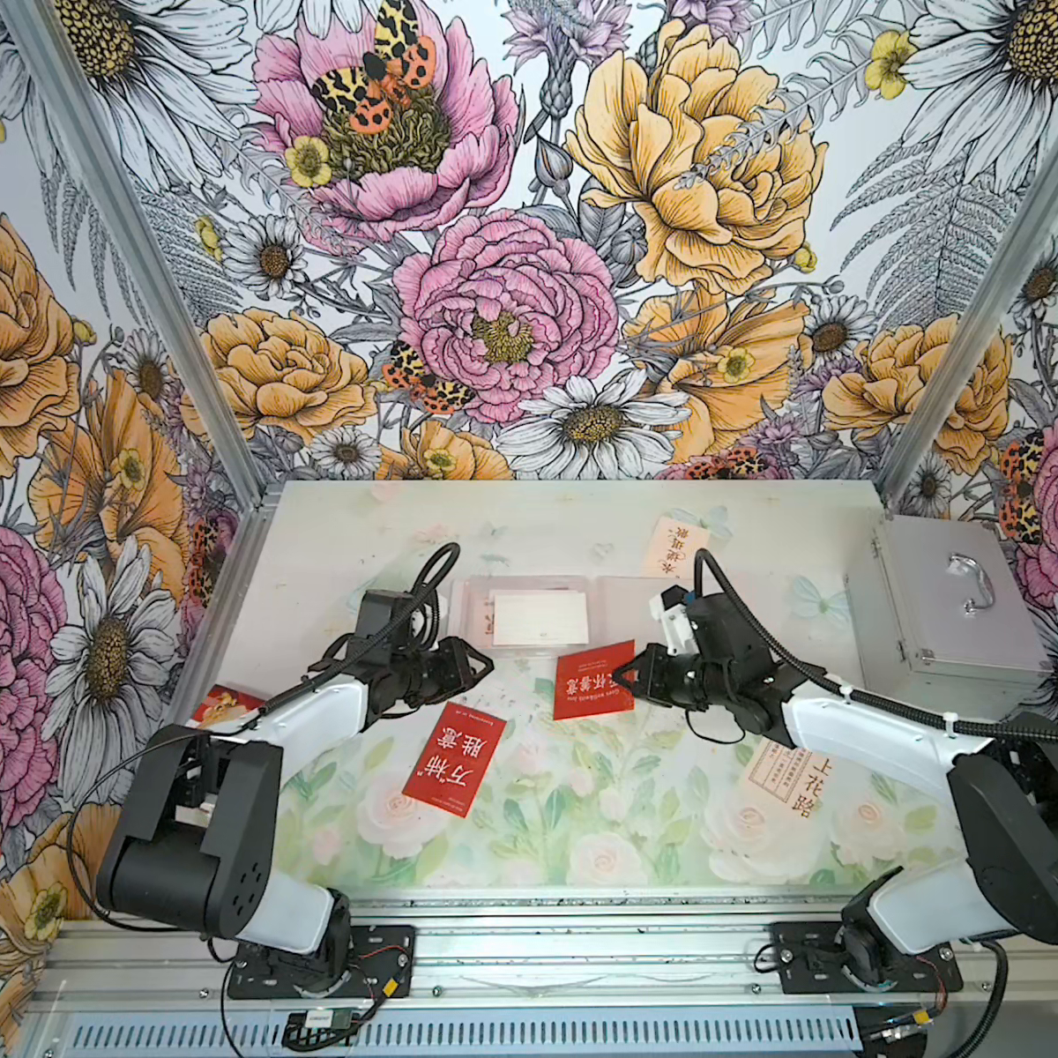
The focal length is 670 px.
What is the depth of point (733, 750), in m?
0.920
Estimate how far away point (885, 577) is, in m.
0.947
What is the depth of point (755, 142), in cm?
83.9
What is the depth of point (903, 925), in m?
0.617
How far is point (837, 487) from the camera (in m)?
1.270
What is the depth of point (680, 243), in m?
0.936
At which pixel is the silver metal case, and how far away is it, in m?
(962, 590), 0.914 m
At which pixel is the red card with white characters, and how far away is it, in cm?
(450, 770), 89.9 cm
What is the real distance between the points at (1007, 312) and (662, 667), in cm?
73.8
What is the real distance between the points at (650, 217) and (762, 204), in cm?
14.9
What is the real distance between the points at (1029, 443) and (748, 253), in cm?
47.0
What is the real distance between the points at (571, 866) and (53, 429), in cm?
79.9
